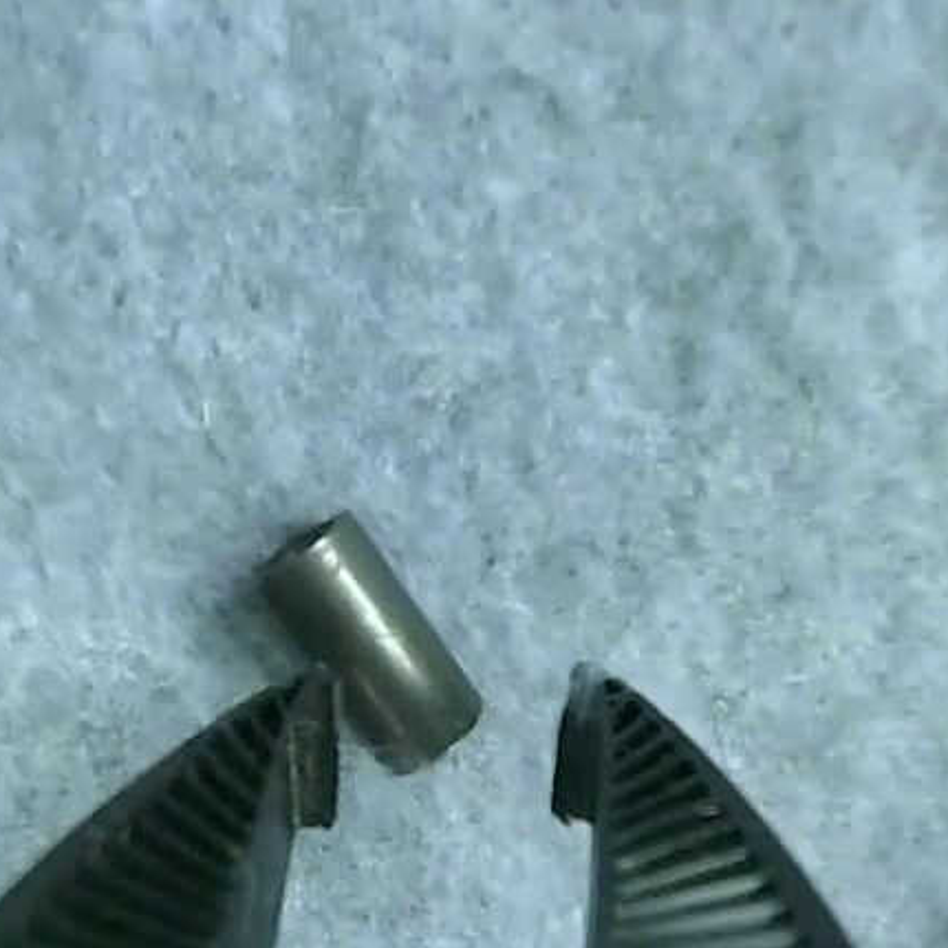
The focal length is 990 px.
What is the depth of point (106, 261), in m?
0.140
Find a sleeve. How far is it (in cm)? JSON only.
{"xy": [373, 644], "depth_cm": 13.3}
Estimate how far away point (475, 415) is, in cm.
14.4
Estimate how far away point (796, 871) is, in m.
0.090
